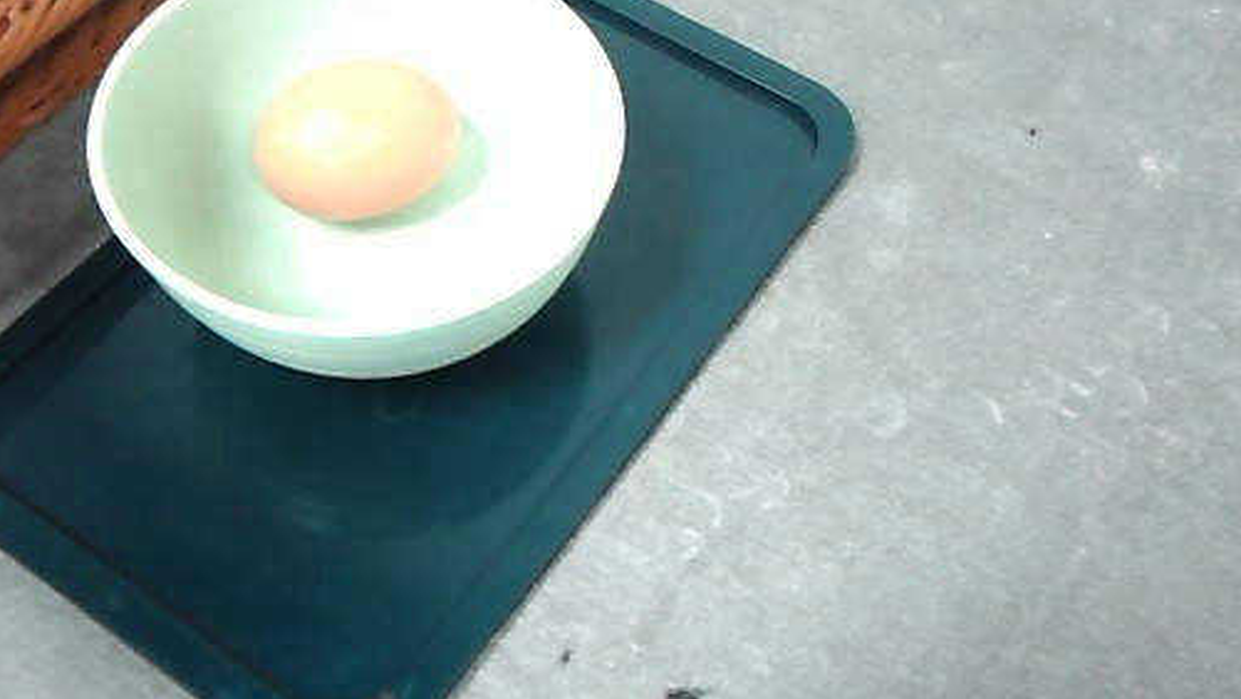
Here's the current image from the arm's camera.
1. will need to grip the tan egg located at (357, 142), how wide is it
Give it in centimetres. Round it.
6 centimetres
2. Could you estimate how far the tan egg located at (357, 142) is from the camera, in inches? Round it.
12 inches
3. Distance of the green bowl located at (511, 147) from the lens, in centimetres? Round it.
32 centimetres
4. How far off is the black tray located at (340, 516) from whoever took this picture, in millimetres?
298 millimetres
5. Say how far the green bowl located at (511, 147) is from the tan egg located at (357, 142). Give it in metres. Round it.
0.05 metres
